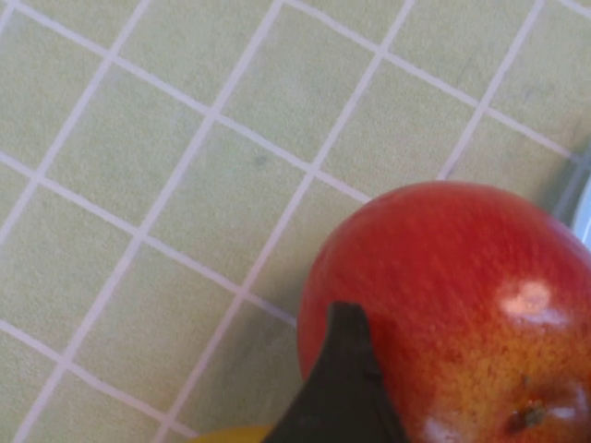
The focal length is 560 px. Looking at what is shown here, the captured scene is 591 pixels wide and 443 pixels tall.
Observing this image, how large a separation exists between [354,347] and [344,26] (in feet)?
0.460

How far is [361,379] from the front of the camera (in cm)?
8.0

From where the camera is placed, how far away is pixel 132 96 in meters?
0.195

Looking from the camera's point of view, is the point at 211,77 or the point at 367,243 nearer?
the point at 367,243

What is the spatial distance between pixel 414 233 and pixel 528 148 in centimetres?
9.3

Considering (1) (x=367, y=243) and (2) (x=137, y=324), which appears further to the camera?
(2) (x=137, y=324)

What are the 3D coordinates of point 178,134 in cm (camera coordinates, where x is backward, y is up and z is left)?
(-19.4, 3.3, 3.9)

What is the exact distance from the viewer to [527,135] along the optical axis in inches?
7.60

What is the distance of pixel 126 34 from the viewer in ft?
0.646

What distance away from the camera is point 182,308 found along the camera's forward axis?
0.188m

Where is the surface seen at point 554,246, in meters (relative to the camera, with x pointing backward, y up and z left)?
(-0.120, -0.004, -0.056)

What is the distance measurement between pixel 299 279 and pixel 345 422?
0.399 feet

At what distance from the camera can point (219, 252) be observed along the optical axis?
0.624ft

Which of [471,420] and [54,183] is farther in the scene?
[54,183]

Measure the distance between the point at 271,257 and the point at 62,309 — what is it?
0.072 meters

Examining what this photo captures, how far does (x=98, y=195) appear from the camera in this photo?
0.192 meters

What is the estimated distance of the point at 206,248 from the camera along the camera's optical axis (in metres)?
0.190

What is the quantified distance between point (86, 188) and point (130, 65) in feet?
0.150

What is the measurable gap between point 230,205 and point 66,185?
0.186ft

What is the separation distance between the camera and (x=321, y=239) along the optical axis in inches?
7.50

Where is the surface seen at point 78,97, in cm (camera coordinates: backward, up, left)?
(-19.5, 4.6, 7.4)
